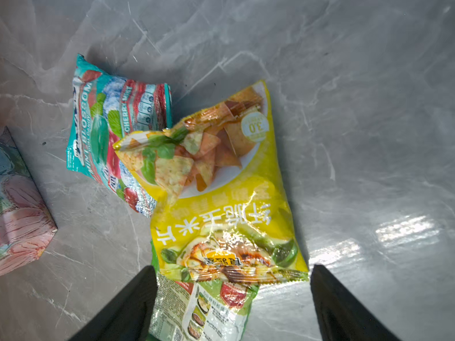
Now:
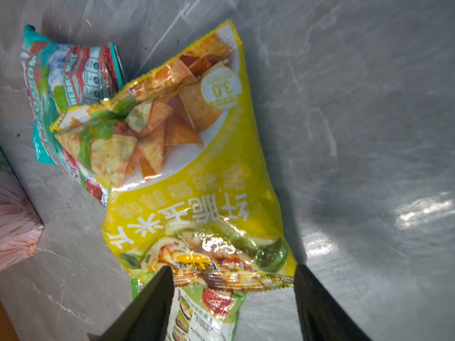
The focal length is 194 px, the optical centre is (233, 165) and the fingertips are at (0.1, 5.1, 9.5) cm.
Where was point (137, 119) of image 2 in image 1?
[192, 145]
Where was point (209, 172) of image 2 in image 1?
[244, 187]
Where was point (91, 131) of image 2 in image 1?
[153, 151]
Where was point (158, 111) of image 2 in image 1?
[209, 140]
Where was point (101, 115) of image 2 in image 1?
[157, 138]
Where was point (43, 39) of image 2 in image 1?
[95, 69]
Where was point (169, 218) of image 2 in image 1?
[206, 221]
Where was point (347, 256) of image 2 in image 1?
[341, 255]
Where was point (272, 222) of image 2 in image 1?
[287, 226]
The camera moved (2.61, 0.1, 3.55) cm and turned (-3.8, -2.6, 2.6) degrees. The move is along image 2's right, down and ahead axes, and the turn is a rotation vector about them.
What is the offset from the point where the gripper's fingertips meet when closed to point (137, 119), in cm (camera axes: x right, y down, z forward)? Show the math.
Match in image 1: (192, 145)
Lens distortion: small
With the camera's turn undone = (192, 145) rotated by (3.8, 2.6, -2.6) degrees = (200, 134)
Disparity in x = 200 - 137 = 63 px
Pixels from centre = 200 - 233 = -33 px
Depth = (focal length * move right - pixels from centre * move ahead) / disparity = (194 * 2.61 - (-33) * 3.55) / 63 = (506.34 - (-117.15)) / 63 = 623.49 / 63 = 9.9 cm
Right of the camera = (x - centre x) * depth / focal length = (137 - 233) * 9.9 / 194 = -4.9 cm
Down from the camera = (y - centre y) * depth / focal length = (119 - 165) * 9.9 / 194 = -2.3 cm
Offset = (right, down, depth) - fingertips = (-4.9, -2.3, 9.9) - (0.1, 5.1, 9.5) = (-5.0, -7.4, 0.4) cm
Between the fingers? no
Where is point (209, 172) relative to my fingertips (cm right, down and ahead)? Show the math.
Match in image 1: (244, 187)
Lens distortion: small
With the camera's turn undone = (244, 187) rotated by (3.8, 2.6, -2.6) degrees = (253, 173)
Disparity in x = 253 - 209 = 44 px
Pixels from centre = 253 - 233 = 20 px
Depth = (focal length * move right - pixels from centre * move ahead) / disparity = (194 * 2.61 - 20 * 3.55) / 44 = (506.34 - 71) / 44 = 435.34 / 44 = 9.9 cm
Right of the camera = (x - centre x) * depth / focal length = (209 - 233) * 9.9 / 194 = -1.2 cm
Down from the camera = (y - centre y) * depth / focal length = (172 - 165) * 9.9 / 194 = 0.4 cm
Offset = (right, down, depth) - fingertips = (-1.2, 0.4, 9.9) - (0.1, 5.1, 9.5) = (-1.3, -4.7, 0.4) cm
Between the fingers? no
